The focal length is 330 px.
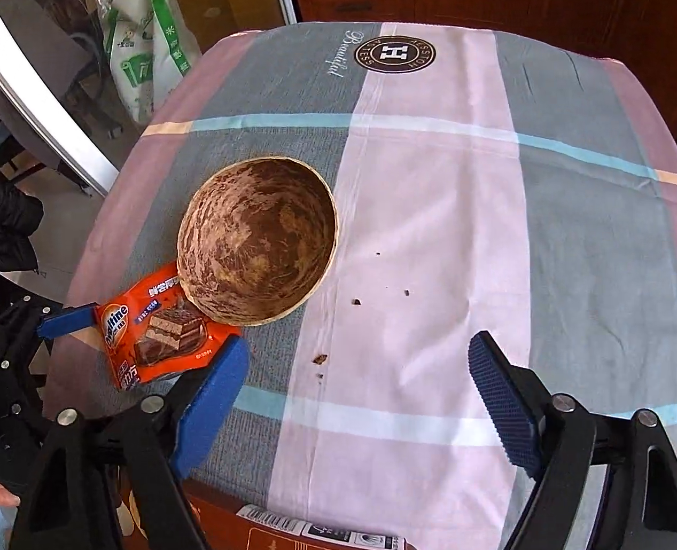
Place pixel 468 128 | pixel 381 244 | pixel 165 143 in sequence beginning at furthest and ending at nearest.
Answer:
pixel 165 143
pixel 468 128
pixel 381 244

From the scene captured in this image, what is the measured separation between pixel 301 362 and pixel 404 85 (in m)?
0.24

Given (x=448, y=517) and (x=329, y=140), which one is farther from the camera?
(x=329, y=140)

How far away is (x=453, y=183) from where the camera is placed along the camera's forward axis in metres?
0.21

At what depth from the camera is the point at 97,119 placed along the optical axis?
1.03 metres

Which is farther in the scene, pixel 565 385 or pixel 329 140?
pixel 329 140

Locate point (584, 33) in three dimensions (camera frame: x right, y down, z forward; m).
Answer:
(0.899, -0.874, 0.692)

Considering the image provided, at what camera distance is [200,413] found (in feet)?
0.26

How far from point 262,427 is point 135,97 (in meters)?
0.97

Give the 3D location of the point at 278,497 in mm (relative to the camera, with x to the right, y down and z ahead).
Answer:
(-36, 126, 152)

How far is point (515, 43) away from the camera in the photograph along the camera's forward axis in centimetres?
25.9

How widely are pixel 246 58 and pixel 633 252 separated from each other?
0.42 metres

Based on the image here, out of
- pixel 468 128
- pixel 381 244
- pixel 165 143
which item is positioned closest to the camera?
pixel 381 244

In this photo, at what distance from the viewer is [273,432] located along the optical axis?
0.548 ft

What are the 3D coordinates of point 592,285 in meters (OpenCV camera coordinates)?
(0.163, 0.010, 0.165)

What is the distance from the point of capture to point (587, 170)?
195 mm

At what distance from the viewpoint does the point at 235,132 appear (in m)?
0.26

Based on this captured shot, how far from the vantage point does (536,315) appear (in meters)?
0.17

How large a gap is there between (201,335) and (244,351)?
7.9cm

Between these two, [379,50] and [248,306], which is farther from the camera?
[379,50]

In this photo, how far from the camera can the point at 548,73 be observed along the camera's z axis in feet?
0.79

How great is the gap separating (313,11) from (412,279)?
1197 millimetres

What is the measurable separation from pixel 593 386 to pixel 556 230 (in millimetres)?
105
